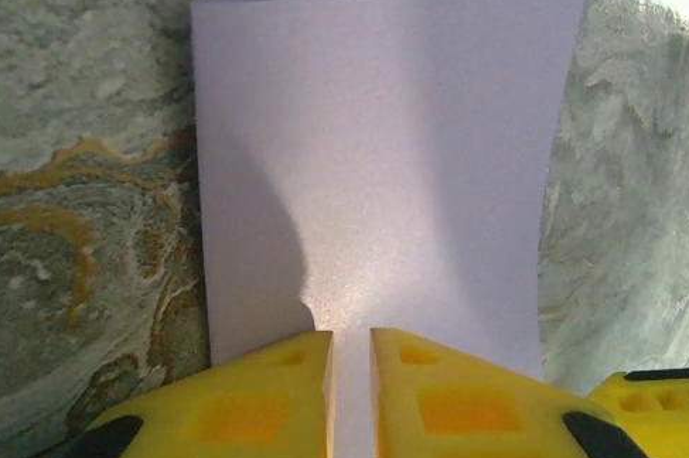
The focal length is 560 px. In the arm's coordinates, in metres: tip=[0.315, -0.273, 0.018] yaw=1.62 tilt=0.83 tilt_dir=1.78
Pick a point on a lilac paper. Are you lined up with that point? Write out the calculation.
Lilac paper: pixel (377, 136)
Going straight down, the gripper lands at: (328, 346)
Offset right in the image ≈ 0.011 m
Offset up in the image ≈ 0.036 m
Image right, in the arm's axes = (cos(yaw), sin(yaw)) = (cos(1.62), sin(1.62)) = (-0.049, 0.999)
Image up, in the arm's axes = (-sin(yaw), cos(yaw)) = (-0.999, -0.049)
Move = offset right * image right + offset up * image up = 0.011 * (-0.049, 0.999) + 0.036 * (-0.999, -0.049) = (-0.037, 0.009) m
Goal = tip + move = (0.315, -0.273) + (-0.037, 0.009) = (0.278, -0.264) m
Distance to move = sqrt((-0.037)^2 + 0.009^2) = 0.038 m
Lined up (within 0.02 m)? 0.038 >= 0.02, so no
